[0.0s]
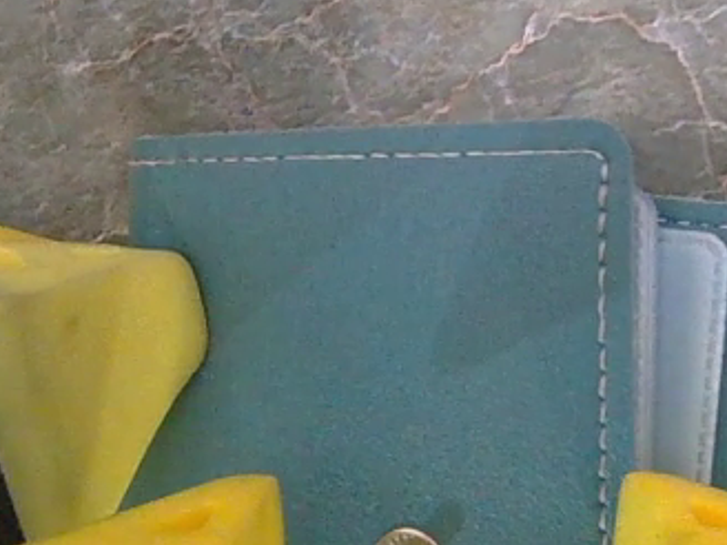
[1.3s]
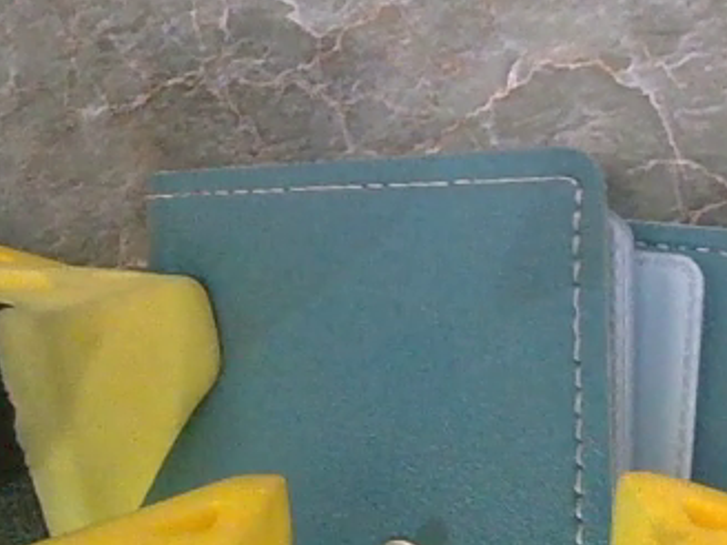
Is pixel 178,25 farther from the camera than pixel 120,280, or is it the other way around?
pixel 178,25
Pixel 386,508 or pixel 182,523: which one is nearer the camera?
pixel 182,523
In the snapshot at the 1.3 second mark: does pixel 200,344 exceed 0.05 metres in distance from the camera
Yes
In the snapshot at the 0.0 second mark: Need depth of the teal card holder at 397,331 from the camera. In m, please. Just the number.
0.104
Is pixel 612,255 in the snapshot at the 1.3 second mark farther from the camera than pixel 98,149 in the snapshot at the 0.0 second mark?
No
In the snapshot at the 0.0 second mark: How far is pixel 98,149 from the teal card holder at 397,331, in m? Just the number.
0.058
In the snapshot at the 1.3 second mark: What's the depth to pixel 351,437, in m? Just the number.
0.114
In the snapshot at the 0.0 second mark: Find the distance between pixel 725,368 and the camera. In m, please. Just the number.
0.095
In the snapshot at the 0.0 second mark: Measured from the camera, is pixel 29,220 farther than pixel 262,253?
Yes
